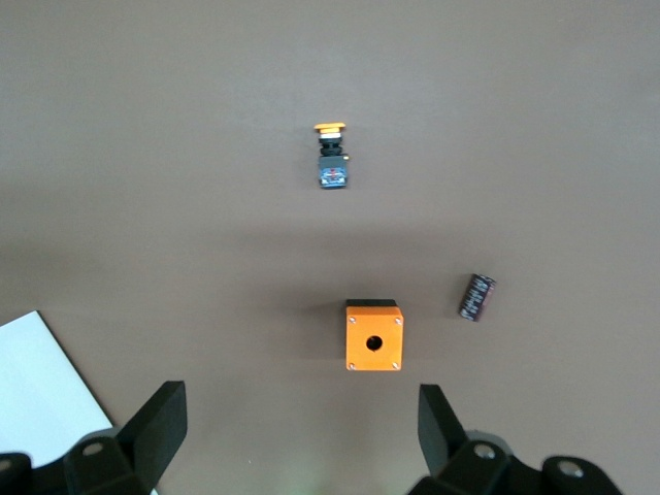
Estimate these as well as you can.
<question>What's the camera depth reading for the spot at pixel [547, 357]? Use a full sentence.</question>
<answer>Measured from the camera, the spot at pixel [547, 357] is 0.594 metres away.</answer>
<question>What's the distance from my viewpoint to the spot at pixel [273, 149]? Use a full sentence.</question>
<answer>The picture puts the spot at pixel [273, 149] at a depth of 0.527 metres.</answer>
<question>How far off is the spot at pixel [236, 285] from whoever took this picture? Use a full sentence.</question>
<answer>Along the camera's viewing axis, the spot at pixel [236, 285] is 0.570 metres out.</answer>
<question>From where this photo was taken, how far away is the spot at pixel [257, 248]? Tell me briefly.</question>
<answer>The depth of the spot at pixel [257, 248] is 0.557 metres.</answer>
<question>From the camera, how far is the spot at pixel [540, 141]? Use a full sentence.</question>
<answer>The spot at pixel [540, 141] lies at roughly 0.524 metres from the camera.</answer>
